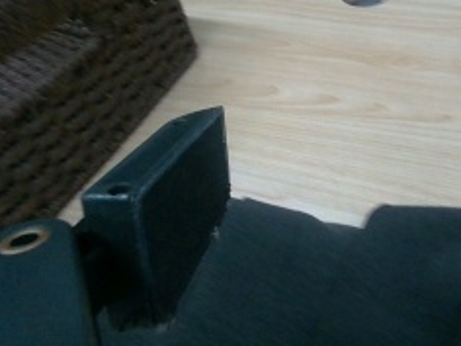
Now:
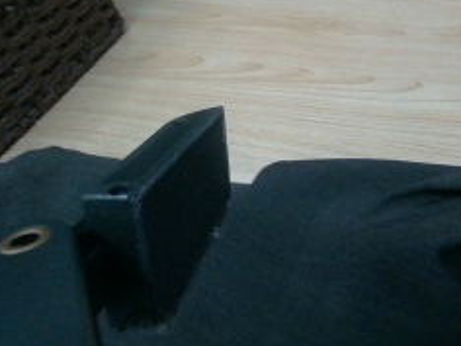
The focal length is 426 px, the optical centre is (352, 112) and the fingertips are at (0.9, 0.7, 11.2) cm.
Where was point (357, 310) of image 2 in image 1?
out of view
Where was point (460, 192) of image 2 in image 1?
out of view
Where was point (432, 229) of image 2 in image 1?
out of view
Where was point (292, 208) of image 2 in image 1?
[402, 254]
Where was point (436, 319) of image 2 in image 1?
out of view
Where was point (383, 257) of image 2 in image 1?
out of view
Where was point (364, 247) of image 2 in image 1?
out of view
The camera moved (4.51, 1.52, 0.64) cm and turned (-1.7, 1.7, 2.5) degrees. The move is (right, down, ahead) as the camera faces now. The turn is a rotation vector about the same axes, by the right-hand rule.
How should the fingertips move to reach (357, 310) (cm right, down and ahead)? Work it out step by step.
Match in image 1: out of view, so can't triangulate
Depth ≈ 14.0 cm
Right of the camera = (x - centre x) × depth / focal length = (357 - 352) × 14.0 / 426 = 0.2 cm
Down from the camera = (y - centre y) × depth / focal length = (310 - 112) × 14.0 / 426 = 6.5 cm
Offset = (right, down, depth) - fingertips = (0.2, 6.5, 14.0) - (0.9, 0.7, 11.2) = (-0.7, 5.8, 2.8) cm
Is that point where the fingertips would close? no
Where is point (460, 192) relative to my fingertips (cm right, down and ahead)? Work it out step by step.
Match in image 1: out of view, so can't triangulate
Depth ≈ 16.3 cm
Right of the camera = (x - centre x) × depth / focal length = (460 - 352) × 16.3 / 426 = 4.1 cm
Down from the camera = (y - centre y) × depth / focal length = (192 - 112) × 16.3 / 426 = 3.1 cm
Offset = (right, down, depth) - fingertips = (4.1, 3.1, 16.3) - (0.9, 0.7, 11.2) = (3.2, 2.4, 5.1) cm
Is that point where the fingertips would close? no
